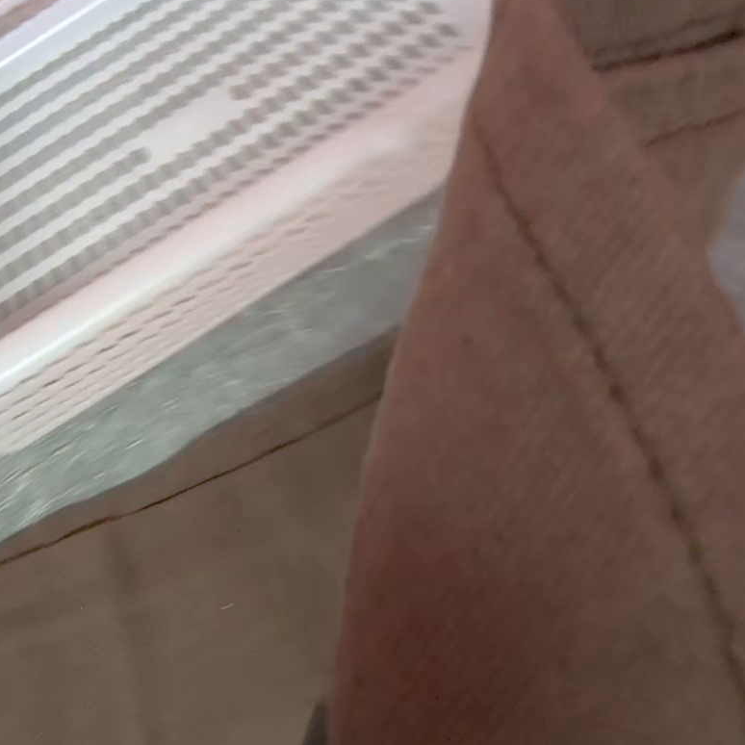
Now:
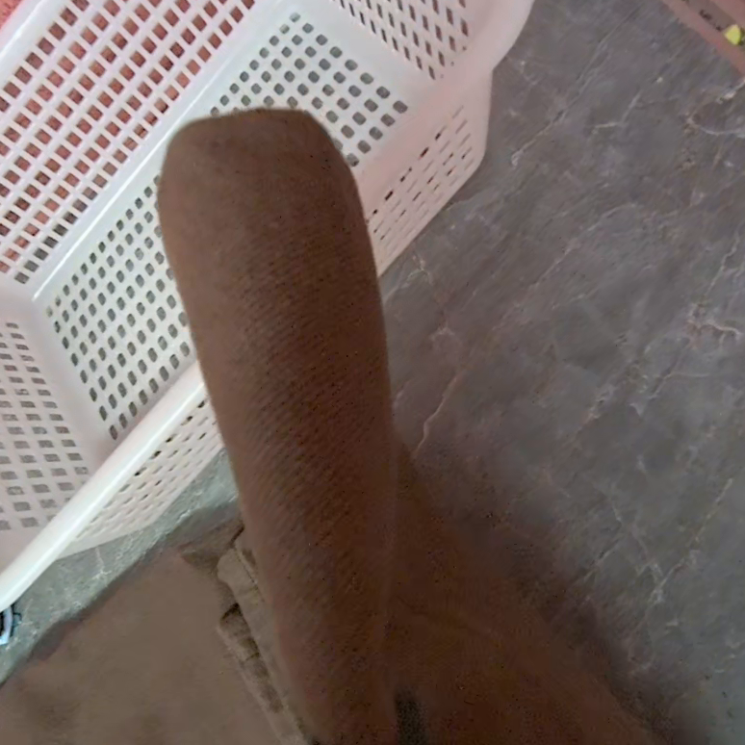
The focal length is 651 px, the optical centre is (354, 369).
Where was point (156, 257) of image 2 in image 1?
[95, 118]
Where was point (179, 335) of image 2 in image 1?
[109, 221]
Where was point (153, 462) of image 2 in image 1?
[49, 373]
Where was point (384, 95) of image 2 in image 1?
[429, 11]
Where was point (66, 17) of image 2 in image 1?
out of view
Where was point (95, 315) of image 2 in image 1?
out of view
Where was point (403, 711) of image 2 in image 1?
on the gripper
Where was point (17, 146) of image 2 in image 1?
out of view
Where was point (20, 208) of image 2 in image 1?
out of view
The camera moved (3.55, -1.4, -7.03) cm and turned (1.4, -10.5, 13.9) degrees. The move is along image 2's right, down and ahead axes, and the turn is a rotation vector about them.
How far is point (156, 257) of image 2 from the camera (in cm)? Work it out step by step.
Match in image 1: (95, 118)
Lens distortion: small, but non-square pixels can throw off triangulation
Estimated depth ≈ 41.7 cm
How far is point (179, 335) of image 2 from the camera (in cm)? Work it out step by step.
Match in image 1: (109, 221)
Lens distortion: small, but non-square pixels can throw off triangulation
Estimated depth ≈ 39.2 cm
